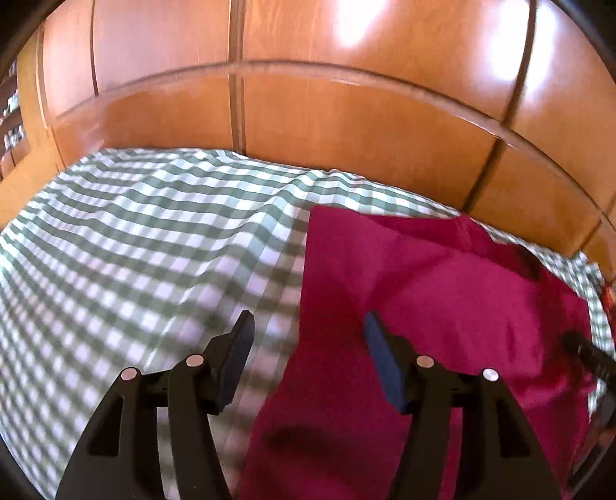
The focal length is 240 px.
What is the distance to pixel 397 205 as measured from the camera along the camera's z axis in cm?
25.8

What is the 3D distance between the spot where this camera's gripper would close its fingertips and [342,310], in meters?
0.024

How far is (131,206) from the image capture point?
233 millimetres

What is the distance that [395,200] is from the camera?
265mm

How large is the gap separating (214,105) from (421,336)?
406 millimetres

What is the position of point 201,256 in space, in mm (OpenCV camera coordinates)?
(-94, 0, 199)

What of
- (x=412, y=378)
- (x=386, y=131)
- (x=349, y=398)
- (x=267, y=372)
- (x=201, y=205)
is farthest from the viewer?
(x=386, y=131)

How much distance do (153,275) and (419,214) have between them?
11.34 inches

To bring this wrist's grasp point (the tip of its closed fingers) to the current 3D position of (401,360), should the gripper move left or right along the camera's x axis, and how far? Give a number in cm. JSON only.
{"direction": "right", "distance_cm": 3.4}

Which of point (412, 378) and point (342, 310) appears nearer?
point (412, 378)

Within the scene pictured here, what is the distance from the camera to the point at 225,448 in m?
0.101

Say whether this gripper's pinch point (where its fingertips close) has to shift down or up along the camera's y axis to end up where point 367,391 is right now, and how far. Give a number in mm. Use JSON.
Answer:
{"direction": "down", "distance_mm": 35}

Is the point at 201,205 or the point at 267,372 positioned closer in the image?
the point at 267,372

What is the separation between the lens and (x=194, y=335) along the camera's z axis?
0.138 meters

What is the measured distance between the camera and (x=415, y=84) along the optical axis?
224 mm

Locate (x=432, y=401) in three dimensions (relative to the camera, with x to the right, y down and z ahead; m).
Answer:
(0.037, 0.043, 0.053)

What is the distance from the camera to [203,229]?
219 millimetres

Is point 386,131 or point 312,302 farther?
point 386,131

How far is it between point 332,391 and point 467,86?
0.371 metres

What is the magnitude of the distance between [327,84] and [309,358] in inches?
12.60

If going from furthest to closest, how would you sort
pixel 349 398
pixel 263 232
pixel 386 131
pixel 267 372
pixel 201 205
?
pixel 386 131 > pixel 201 205 > pixel 263 232 > pixel 267 372 > pixel 349 398

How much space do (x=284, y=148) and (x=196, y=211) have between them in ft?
0.609

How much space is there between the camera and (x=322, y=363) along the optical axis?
0.119 m

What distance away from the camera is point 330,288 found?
15.4 centimetres

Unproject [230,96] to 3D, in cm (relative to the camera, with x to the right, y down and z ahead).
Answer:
(-11.7, -24.8, 28.9)

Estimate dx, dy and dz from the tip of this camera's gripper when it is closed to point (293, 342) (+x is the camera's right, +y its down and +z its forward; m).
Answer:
(-0.009, 0.024, 0.024)

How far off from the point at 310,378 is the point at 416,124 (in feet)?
1.081
